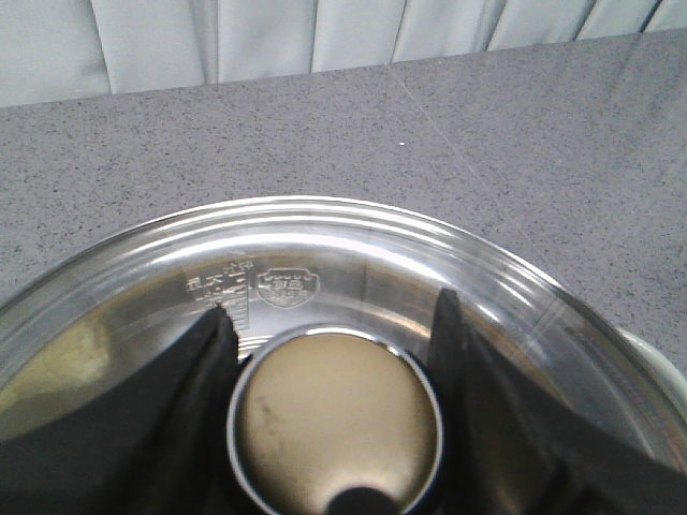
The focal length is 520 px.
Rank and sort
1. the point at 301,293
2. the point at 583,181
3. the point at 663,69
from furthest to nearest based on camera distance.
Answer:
the point at 663,69, the point at 583,181, the point at 301,293

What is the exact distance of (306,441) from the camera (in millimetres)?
92

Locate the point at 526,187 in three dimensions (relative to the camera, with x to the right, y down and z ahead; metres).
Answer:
(0.158, -0.040, 0.458)

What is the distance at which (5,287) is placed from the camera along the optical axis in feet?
1.073

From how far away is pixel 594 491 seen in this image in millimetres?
63

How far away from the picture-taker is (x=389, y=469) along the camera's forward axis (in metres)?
0.089

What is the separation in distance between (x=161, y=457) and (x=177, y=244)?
0.133m

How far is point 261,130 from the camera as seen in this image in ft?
1.514

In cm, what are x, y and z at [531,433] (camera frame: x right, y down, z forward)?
(2.7, 2.9, 7.6)

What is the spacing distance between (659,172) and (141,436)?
541 mm

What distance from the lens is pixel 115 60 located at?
0.443 metres

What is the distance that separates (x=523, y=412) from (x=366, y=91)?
475 mm

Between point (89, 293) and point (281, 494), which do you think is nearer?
point (281, 494)

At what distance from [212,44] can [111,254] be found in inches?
13.30

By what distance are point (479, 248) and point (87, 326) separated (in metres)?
0.148

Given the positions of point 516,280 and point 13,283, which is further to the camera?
point 13,283

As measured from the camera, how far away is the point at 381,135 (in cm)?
48.0

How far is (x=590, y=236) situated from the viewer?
0.425 metres

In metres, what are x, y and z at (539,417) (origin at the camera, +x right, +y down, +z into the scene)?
(0.029, 0.028, 0.079)

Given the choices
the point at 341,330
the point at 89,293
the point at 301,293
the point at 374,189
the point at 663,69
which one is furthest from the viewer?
the point at 663,69

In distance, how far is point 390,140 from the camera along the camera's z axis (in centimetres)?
47.8

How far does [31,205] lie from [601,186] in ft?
1.507
